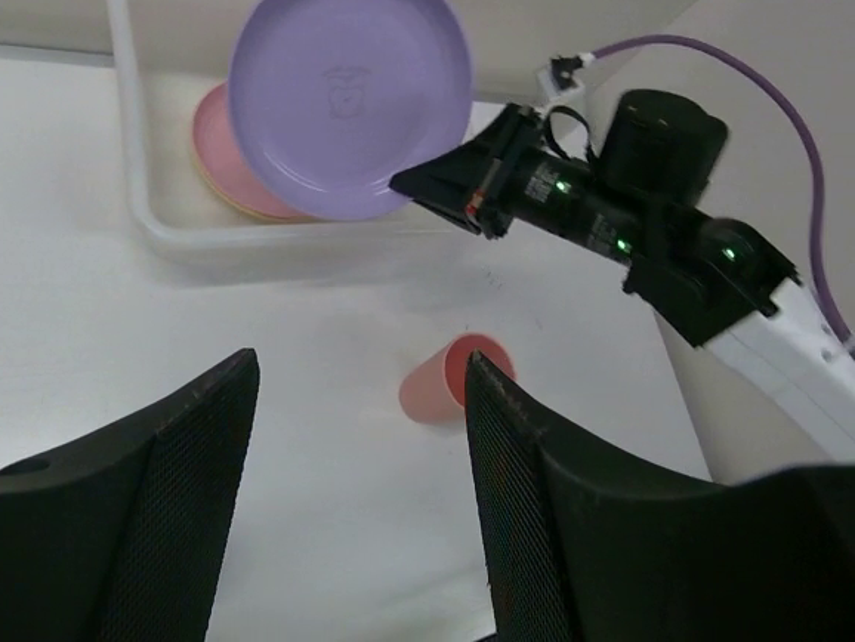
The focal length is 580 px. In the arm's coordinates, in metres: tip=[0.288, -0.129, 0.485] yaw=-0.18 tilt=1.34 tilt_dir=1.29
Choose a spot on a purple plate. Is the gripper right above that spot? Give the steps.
Purple plate: pixel (349, 83)
Where the gripper would land: (166, 500)
Gap right in the image ≈ 0.066 m
Gap up in the image ≈ 0.299 m
Image right, in the arm's axes = (cos(yaw), sin(yaw)) = (cos(-0.18), sin(-0.18)) = (0.984, -0.179)
Image up, in the arm's axes = (-sin(yaw), cos(yaw)) = (0.179, 0.984)
Move = gap right × image right + gap up × image up = 0.066 × (0.984, -0.179) + 0.299 × (0.179, 0.984) = (0.118, 0.282) m
New position = tip + move = (0.288, -0.129) + (0.118, 0.282) = (0.406, 0.153) m
Length of the move = √(0.118² + 0.282²) = 0.306 m
Lined up (within 0.02 m)? 0.306 ≥ 0.02, so no
